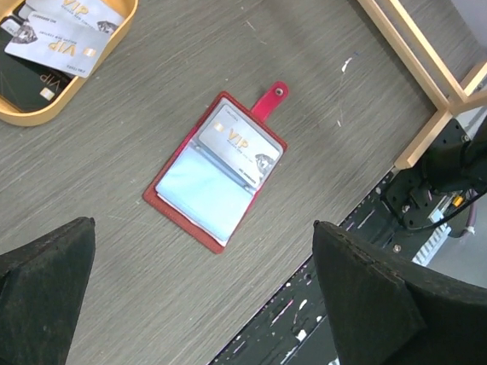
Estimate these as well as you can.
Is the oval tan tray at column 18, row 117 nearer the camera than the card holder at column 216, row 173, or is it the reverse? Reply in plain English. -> Of the oval tan tray at column 18, row 117 and the card holder at column 216, row 173, the camera is closer to the oval tan tray.
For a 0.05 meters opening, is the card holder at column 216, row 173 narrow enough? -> nope
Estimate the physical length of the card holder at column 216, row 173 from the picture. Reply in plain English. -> At its longest, the card holder at column 216, row 173 measures roughly 0.201 meters.
